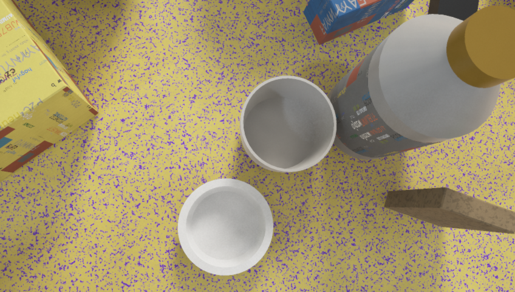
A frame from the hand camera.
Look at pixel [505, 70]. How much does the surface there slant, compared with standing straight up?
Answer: about 90 deg
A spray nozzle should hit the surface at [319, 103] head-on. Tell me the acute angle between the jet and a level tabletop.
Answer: about 4 deg
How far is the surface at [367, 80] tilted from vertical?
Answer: about 1 deg
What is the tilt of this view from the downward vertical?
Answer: about 10 deg
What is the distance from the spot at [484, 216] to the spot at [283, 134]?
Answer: about 0.130 m
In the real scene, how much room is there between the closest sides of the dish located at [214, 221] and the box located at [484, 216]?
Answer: about 0.082 m
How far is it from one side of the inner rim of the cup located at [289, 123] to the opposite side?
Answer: about 0.056 m
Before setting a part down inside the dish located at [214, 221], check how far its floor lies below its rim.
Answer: about 0.014 m
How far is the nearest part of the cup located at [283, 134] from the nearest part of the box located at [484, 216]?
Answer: about 0.059 m
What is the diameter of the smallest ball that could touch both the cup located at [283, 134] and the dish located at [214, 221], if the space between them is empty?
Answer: about 0.014 m
